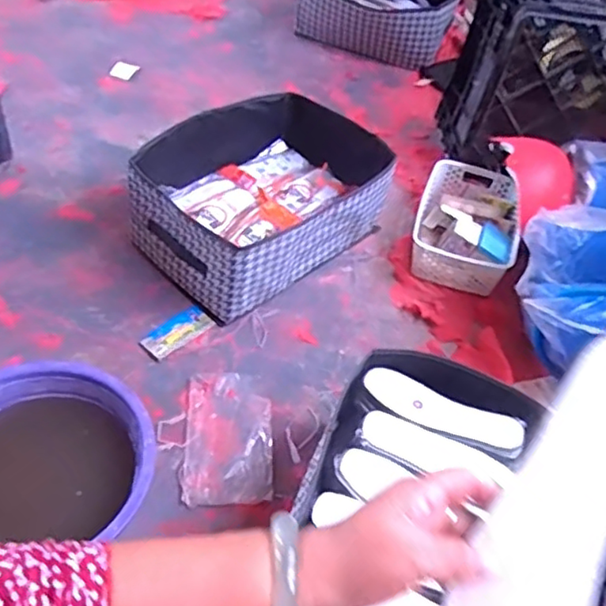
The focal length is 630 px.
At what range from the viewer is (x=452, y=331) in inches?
45.79

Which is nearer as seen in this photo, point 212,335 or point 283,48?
point 212,335

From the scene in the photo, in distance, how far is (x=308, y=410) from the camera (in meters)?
1.01

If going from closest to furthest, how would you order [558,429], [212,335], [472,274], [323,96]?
[558,429] → [212,335] → [472,274] → [323,96]

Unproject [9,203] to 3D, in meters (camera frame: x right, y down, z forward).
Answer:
(-0.576, -0.195, 1.242)

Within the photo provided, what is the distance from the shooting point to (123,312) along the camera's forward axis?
3.600 ft

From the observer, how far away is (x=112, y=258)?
1189mm

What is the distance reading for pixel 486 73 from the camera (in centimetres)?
131.9

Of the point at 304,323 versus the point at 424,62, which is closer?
the point at 304,323

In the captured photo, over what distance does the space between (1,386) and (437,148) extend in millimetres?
1135

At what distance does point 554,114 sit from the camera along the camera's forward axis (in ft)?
4.45

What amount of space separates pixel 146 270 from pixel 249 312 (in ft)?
0.74

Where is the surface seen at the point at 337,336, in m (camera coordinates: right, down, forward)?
(0.061, 0.060, 1.126)

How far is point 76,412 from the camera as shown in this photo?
91.1cm

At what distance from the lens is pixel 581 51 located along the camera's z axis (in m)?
1.24

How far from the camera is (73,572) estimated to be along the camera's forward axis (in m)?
0.34

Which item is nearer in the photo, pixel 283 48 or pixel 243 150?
pixel 243 150

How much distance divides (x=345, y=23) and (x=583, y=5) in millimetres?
735

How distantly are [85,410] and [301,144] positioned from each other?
72.0 centimetres

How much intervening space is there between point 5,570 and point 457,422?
2.131 feet

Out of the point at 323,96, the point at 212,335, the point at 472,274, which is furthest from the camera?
the point at 323,96

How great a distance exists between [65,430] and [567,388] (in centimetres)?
75.0

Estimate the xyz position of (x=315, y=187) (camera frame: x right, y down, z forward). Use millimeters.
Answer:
(25, -237, 1294)
